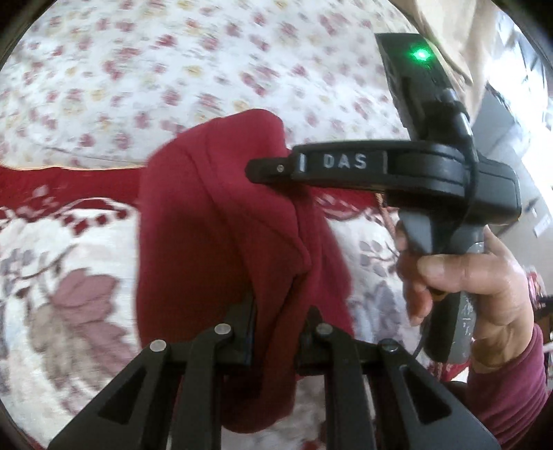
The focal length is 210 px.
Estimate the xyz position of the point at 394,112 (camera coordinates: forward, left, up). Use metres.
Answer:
(0.442, -0.327, 0.326)

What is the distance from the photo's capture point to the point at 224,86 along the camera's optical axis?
0.290m

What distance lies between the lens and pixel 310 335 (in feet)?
0.253

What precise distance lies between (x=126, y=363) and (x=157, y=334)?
3.07 inches

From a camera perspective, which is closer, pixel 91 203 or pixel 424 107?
pixel 424 107

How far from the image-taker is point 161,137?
0.295 meters

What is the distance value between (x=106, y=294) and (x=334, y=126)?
0.475m

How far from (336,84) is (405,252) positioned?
434 mm

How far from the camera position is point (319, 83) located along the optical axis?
0.355m

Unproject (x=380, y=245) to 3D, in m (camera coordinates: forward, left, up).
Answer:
(0.357, -0.198, -0.023)

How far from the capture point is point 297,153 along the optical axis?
0.084 metres

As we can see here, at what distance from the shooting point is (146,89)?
0.239m

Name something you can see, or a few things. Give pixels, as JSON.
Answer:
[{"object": "dark red garment", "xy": [214, 225]}, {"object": "beige curtain", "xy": [449, 31]}]

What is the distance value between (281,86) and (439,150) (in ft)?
1.203

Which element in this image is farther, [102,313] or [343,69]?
[343,69]

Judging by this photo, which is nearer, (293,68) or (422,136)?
(422,136)

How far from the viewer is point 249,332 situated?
0.253 ft

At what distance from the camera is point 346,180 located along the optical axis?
7.6cm
